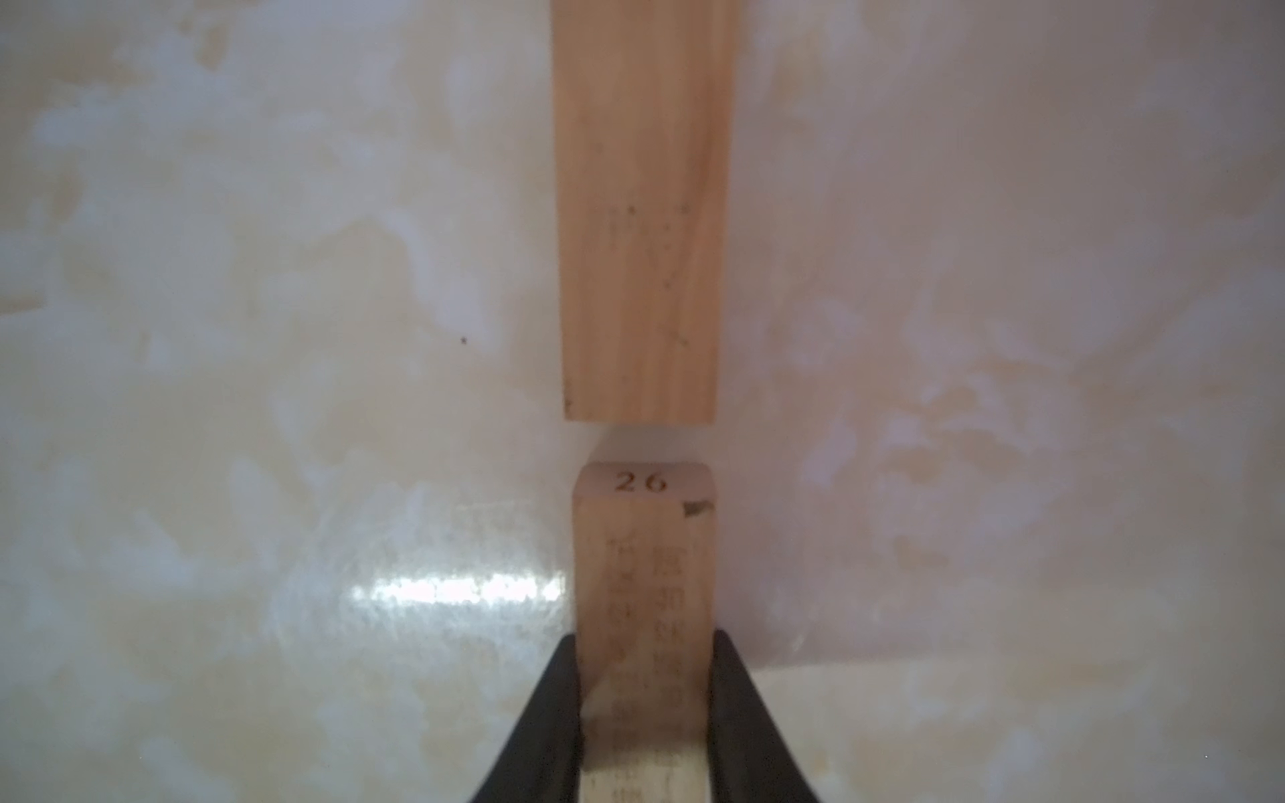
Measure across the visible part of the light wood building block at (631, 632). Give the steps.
Real size ≈ 2.4 cm
Edge pixels: (576, 633), (714, 631)
Size in pixels = √((714 − 576)² + (633 − 631)²) = 138 px
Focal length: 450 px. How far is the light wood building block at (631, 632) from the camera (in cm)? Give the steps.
Depth = focal length × real size / size in pixels = 450 × 2.4 / 138 = 7.8 cm
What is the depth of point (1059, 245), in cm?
7.4
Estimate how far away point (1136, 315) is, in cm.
7.6
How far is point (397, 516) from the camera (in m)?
0.09
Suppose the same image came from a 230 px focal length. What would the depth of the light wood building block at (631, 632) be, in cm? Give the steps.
Depth = focal length × real size / size in pixels = 230 × 2.4 / 138 = 4.0 cm
